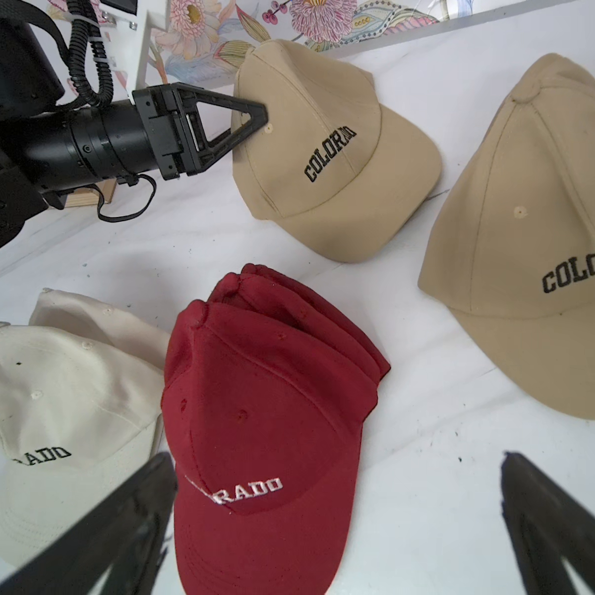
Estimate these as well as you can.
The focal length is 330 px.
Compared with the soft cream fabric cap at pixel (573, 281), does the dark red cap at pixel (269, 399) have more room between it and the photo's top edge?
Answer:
Yes
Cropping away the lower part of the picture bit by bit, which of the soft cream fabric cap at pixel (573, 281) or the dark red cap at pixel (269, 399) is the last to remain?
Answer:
The soft cream fabric cap
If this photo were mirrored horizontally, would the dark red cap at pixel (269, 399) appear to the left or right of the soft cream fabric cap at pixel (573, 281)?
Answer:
Right
